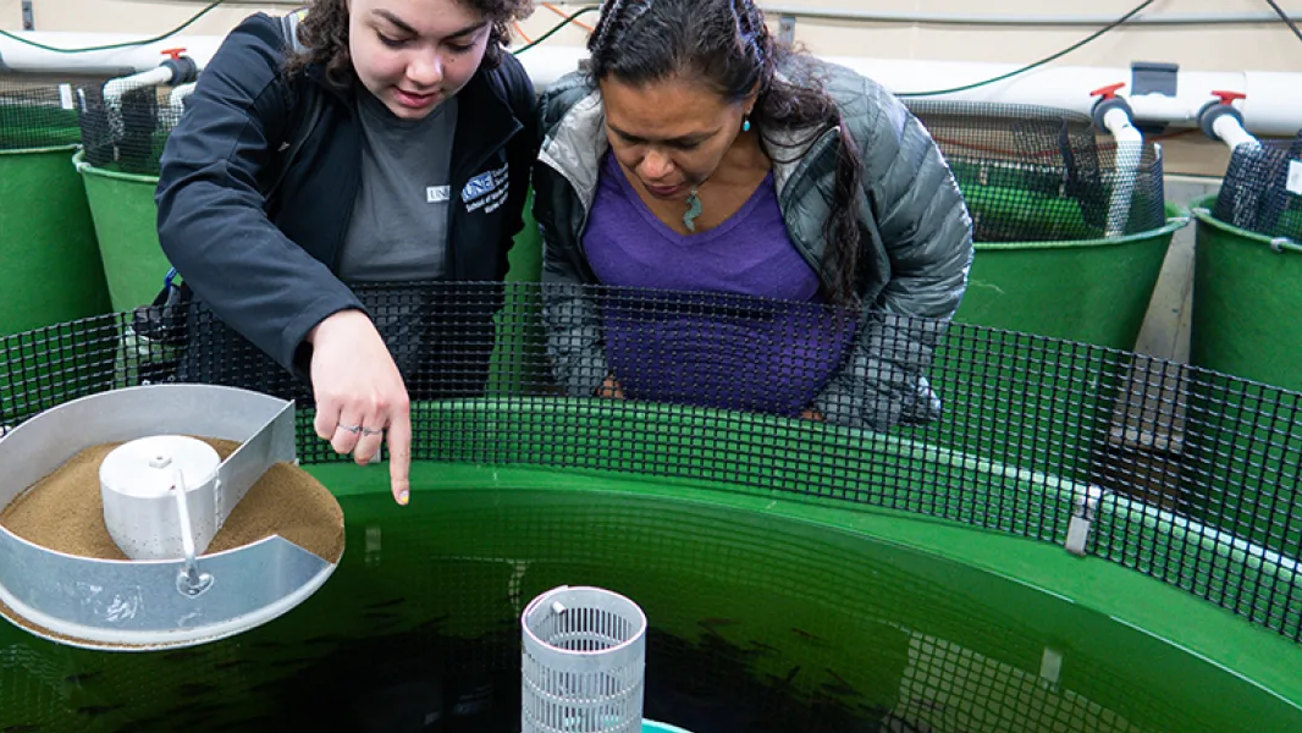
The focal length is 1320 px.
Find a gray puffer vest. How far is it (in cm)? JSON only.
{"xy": [888, 227], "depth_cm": 177.1}
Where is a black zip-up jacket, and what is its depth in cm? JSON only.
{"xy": [315, 188], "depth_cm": 167.4}
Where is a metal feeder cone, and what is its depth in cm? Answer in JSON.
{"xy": [147, 522], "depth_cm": 130.5}
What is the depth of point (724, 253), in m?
1.818
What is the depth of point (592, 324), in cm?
186.7
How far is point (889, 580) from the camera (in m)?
1.622
